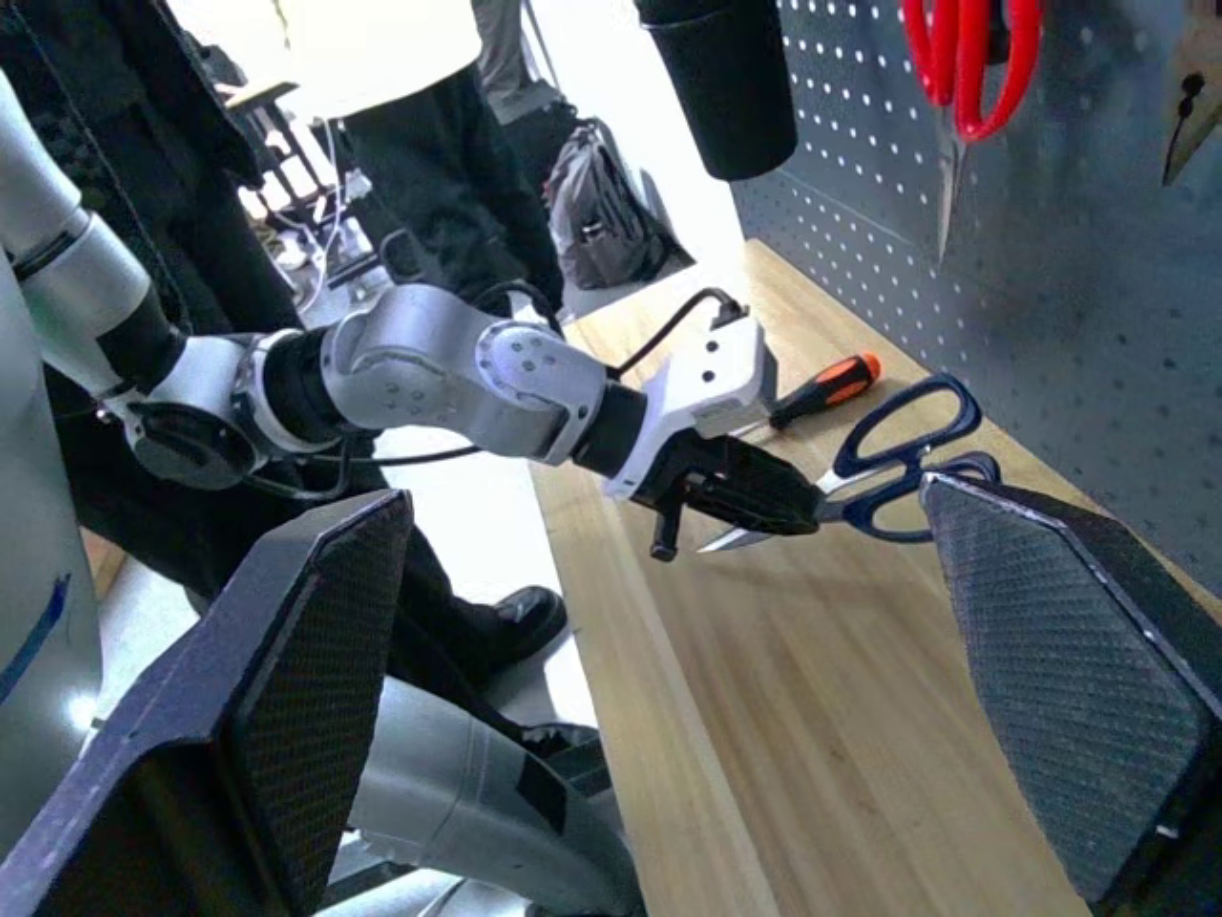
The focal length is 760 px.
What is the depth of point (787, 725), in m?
0.359
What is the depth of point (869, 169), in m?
0.478
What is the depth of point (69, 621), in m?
0.312
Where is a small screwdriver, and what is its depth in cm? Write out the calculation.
Position in the image: (854, 373)
Opposite edges: (769, 417), (879, 363)
Size in the image = √((879 - 769)² + (417 - 363)²) = 123 px
True size ≈ 8.4 cm
Depth = focal length · true size / size in the image = 760 · 8.4 / 123 = 51.9 cm
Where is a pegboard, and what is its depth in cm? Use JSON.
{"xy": [1072, 304], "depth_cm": 34.9}
